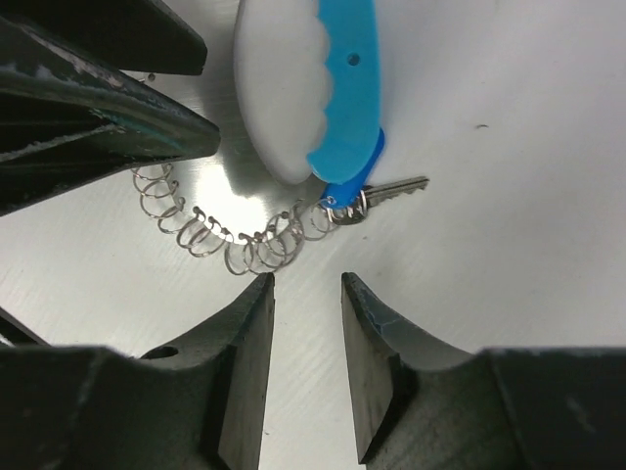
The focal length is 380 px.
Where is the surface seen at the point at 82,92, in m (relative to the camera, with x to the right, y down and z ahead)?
(-0.047, -0.030, 0.078)

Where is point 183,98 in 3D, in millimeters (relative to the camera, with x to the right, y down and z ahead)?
(-68, -72, 199)

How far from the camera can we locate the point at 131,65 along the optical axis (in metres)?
0.120

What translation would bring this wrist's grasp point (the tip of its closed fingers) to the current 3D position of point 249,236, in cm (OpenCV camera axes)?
(-3.2, -1.7, 5.6)

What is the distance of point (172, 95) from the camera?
199mm

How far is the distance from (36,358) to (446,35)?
0.659ft

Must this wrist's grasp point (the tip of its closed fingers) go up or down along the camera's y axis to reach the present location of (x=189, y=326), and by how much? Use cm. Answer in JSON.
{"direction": "down", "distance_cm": 3.5}

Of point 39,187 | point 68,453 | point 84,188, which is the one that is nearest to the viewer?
point 68,453

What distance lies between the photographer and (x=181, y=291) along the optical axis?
21.5cm

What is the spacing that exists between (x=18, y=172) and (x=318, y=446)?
20.0 cm

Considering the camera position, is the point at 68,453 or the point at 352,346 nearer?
the point at 68,453

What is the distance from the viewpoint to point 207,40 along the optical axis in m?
0.193

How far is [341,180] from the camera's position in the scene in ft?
0.617

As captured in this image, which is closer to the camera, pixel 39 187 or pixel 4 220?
pixel 39 187

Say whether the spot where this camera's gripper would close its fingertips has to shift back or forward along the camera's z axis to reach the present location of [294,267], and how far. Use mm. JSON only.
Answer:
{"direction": "forward", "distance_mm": 56}

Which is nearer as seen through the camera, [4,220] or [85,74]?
[85,74]

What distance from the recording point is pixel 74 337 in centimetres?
22.9

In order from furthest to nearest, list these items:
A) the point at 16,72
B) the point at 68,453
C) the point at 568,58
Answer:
the point at 568,58, the point at 16,72, the point at 68,453

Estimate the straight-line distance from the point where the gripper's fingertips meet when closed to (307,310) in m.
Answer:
0.063

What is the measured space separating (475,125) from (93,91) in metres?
0.165

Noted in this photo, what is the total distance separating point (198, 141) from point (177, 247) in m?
0.111

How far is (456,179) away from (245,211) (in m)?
0.109

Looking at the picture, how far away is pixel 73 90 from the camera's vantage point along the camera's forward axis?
76 millimetres

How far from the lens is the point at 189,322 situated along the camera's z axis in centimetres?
21.8

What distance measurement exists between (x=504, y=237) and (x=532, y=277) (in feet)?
0.083

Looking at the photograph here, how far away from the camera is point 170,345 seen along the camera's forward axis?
79 mm

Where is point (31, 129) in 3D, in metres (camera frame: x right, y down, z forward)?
(-0.063, -0.024, 0.085)
